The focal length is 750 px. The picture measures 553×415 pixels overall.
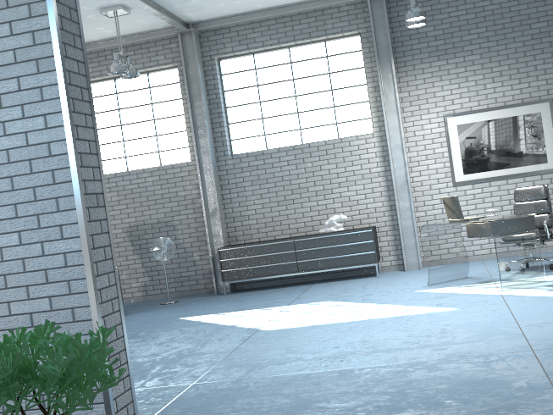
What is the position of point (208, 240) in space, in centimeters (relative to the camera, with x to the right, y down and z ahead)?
(-99, 48, 1106)

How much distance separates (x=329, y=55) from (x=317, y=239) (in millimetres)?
2759

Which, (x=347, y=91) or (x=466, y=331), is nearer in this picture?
(x=466, y=331)

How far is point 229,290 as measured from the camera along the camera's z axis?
36.2 feet

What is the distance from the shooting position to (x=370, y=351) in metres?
5.59

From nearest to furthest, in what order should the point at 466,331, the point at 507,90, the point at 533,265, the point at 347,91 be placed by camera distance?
the point at 466,331
the point at 533,265
the point at 507,90
the point at 347,91

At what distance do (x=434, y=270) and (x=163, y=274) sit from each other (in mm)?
4569

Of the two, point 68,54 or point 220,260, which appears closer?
point 68,54

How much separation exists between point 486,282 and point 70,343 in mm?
8098

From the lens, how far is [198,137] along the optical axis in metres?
11.1

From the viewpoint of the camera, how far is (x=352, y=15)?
10809mm

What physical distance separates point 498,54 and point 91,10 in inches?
218

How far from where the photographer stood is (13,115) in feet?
12.9

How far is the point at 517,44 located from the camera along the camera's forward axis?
1034cm

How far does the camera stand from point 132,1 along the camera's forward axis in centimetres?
922

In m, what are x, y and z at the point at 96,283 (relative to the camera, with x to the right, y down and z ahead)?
(-0.93, 0.39, 3.91)

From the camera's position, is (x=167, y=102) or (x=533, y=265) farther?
(x=167, y=102)

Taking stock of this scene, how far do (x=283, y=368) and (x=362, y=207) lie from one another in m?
5.69

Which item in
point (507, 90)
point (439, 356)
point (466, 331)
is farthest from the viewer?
point (507, 90)

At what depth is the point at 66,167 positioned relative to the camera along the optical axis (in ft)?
12.8

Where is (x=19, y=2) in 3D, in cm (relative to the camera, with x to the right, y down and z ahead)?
(-132, -106, 391)

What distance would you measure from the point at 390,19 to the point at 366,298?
4413 millimetres

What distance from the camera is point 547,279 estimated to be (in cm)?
783
